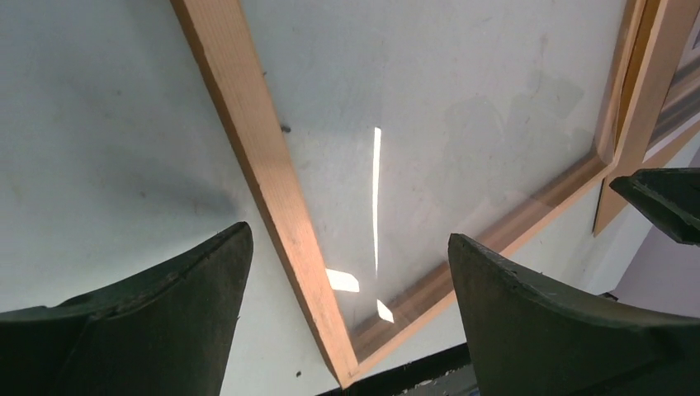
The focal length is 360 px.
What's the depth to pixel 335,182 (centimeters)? ~17.7 centimeters
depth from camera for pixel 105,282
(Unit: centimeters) ~13.3 centimeters
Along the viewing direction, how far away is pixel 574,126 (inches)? ~11.9 inches
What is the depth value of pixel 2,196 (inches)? ~4.2 inches
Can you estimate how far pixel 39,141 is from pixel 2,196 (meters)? ~0.020 meters
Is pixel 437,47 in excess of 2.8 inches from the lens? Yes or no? Yes
